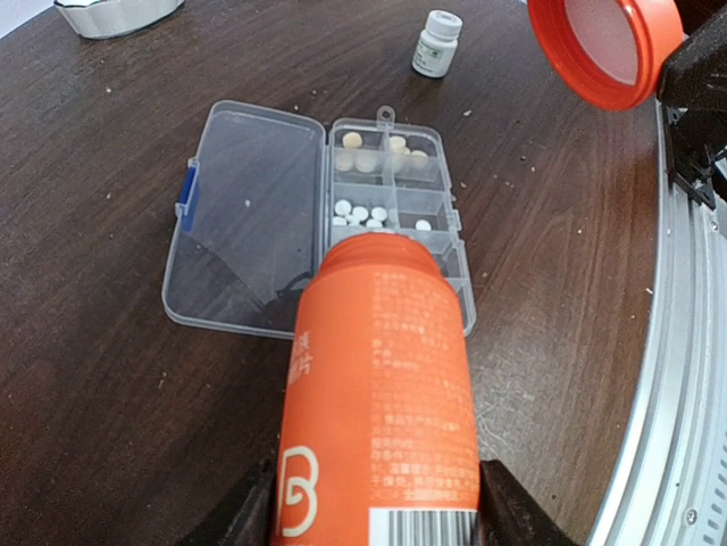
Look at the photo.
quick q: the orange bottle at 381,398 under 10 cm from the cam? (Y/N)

Y

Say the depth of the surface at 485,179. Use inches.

9.1 in

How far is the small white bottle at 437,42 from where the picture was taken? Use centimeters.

24.5 cm

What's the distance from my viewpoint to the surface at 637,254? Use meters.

0.233 m

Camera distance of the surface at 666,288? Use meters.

0.225 m

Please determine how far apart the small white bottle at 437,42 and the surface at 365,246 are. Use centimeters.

21.9 cm

